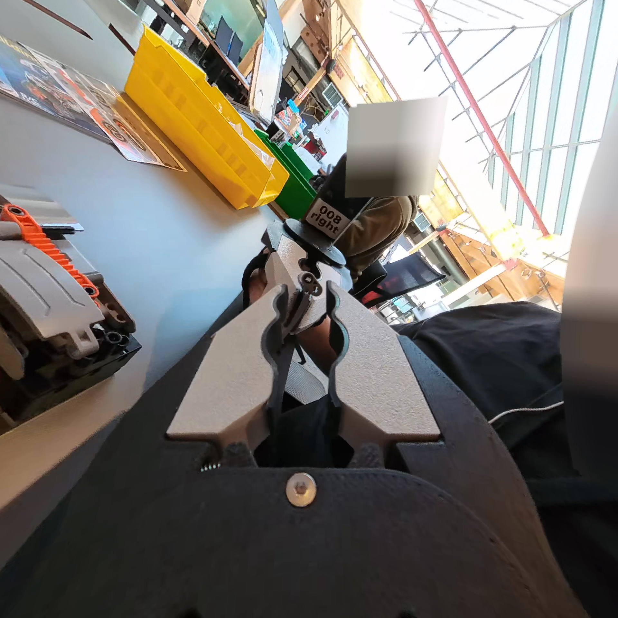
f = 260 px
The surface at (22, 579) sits 0.09 m from the camera.
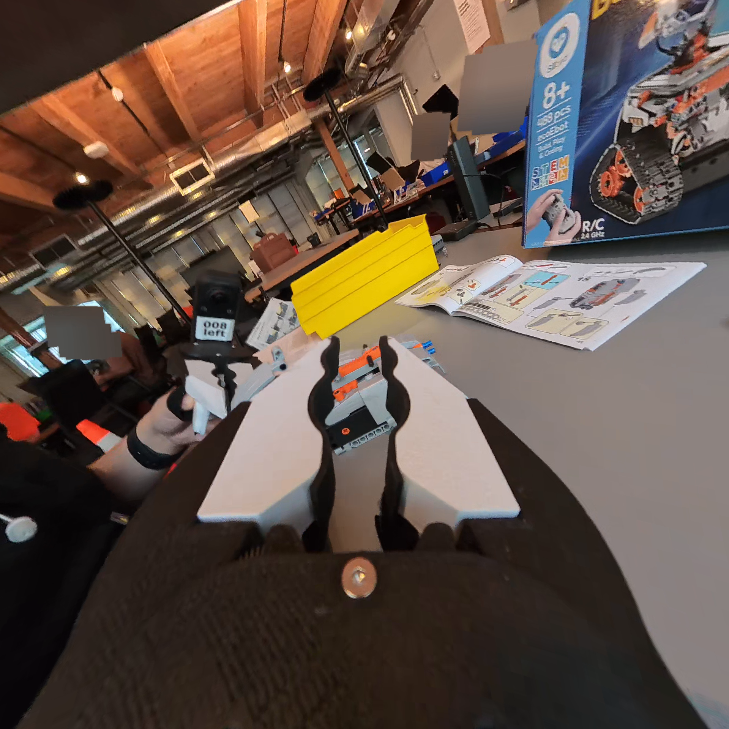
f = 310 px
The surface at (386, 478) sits 0.23 m from the camera.
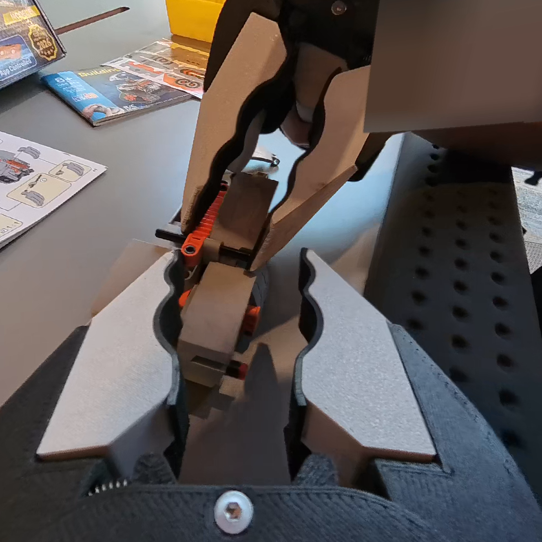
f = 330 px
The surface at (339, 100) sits 0.15 m from the camera.
